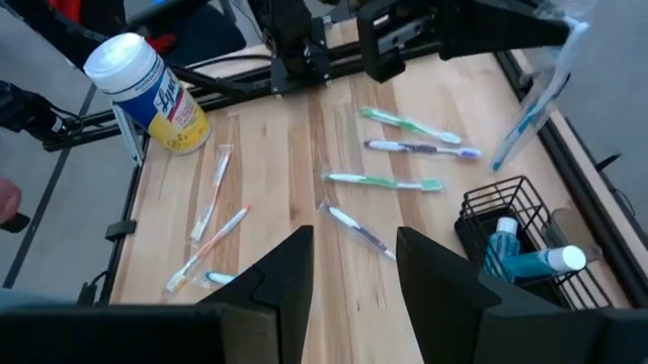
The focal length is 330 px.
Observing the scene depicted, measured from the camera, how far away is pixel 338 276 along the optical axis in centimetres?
47.0

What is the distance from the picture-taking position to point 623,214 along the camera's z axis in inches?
16.40

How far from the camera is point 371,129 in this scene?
58.6 cm

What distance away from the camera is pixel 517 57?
1.866ft

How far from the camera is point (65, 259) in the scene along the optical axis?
167.0cm

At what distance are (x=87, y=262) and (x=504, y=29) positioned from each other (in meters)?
1.986

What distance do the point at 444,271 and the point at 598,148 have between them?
5.583 ft

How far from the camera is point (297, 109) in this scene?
65.7cm

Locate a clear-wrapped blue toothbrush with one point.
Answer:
(533,101)

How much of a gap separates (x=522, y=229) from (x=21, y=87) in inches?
144.61

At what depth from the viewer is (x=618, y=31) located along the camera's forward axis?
161.1 cm

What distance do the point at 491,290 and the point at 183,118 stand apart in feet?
2.091

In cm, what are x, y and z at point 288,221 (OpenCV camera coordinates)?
(-5.9, 6.4, 53.4)

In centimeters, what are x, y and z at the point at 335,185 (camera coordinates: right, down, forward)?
(1.9, 0.4, 54.7)

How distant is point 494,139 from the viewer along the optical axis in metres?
0.516

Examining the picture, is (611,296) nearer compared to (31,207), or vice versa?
(611,296)

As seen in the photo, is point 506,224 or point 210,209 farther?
point 210,209

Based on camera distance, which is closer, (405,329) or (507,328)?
(507,328)
